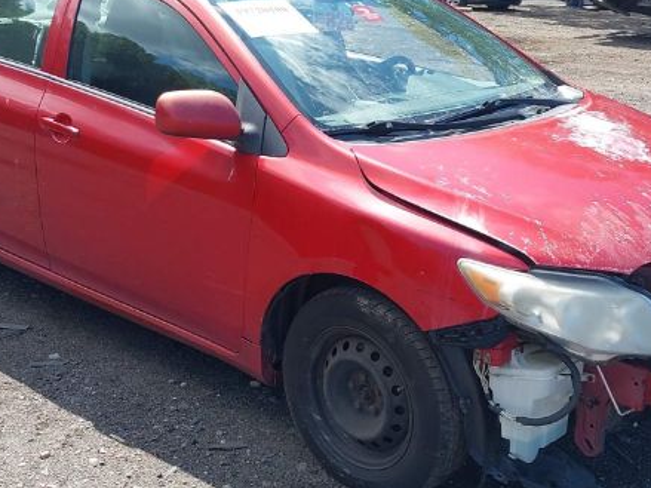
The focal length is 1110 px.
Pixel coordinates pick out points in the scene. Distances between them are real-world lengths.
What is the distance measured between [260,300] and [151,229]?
24.5 inches

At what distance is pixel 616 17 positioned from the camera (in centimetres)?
2433

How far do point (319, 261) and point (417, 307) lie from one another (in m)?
0.43

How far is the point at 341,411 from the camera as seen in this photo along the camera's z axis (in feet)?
12.7

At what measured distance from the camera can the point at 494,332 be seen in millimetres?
3324

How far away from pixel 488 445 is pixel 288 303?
0.90 m

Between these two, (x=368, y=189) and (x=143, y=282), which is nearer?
(x=368, y=189)

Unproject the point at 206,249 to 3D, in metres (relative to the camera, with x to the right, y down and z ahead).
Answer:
(-0.44, 0.02, 4.15)

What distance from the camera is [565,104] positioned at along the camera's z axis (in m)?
4.59

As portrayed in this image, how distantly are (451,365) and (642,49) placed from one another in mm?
15104

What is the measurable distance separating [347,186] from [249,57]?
72 centimetres

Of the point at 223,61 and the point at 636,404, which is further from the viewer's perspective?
the point at 223,61

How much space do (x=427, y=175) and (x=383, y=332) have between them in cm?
53

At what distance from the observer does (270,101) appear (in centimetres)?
398

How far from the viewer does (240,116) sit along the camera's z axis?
13.1 ft

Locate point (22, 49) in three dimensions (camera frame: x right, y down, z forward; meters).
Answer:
(-1.36, -0.88, 5.03)

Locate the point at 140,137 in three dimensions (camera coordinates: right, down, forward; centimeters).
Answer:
(-72, -42, 435)

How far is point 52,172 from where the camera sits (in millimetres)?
4749

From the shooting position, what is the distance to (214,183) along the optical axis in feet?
13.3

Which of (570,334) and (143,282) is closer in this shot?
(570,334)

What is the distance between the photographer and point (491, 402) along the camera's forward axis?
3.45 m
